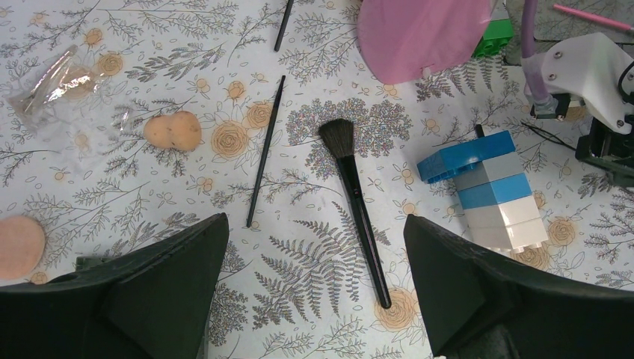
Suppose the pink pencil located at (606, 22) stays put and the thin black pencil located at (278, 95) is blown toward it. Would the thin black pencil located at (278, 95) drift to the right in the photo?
yes

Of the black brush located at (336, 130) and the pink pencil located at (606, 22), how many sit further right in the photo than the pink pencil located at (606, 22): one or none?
none

